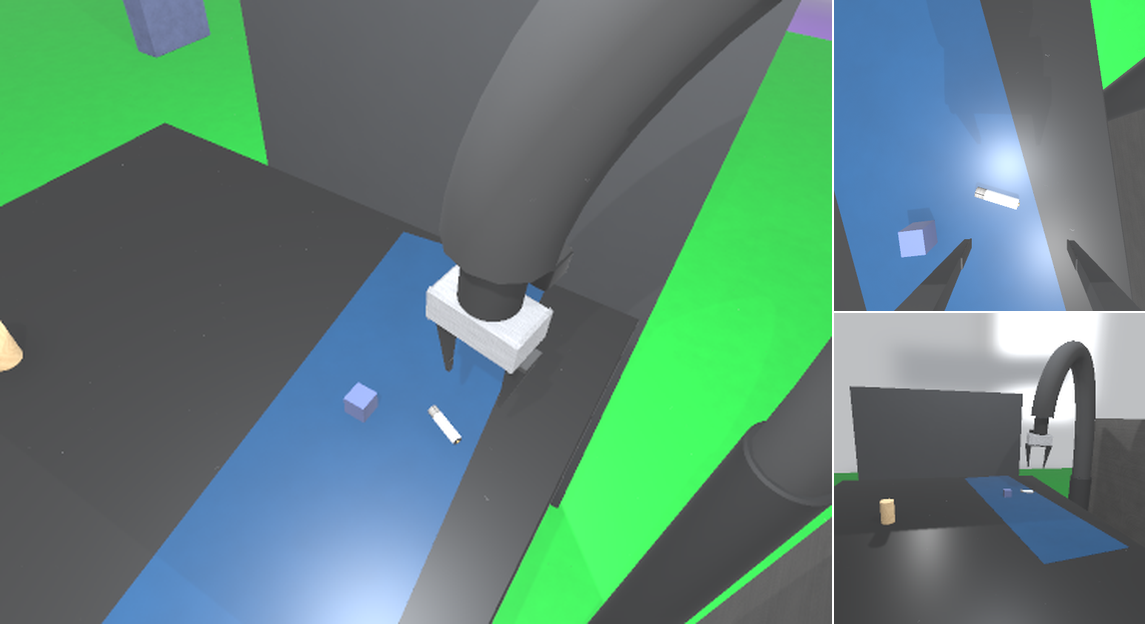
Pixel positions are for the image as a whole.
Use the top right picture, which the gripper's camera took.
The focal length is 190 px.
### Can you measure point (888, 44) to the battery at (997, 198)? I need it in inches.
About 7.8 in apart.

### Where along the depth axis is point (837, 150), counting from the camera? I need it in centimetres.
Roughly 23.4 cm from the viewpoint.

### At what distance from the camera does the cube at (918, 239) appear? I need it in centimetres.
19.2 cm.

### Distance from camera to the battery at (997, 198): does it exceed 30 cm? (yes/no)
No.

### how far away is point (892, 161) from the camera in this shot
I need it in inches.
The camera is 8.7 in from point (892, 161).

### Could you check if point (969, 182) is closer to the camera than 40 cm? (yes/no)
Yes.

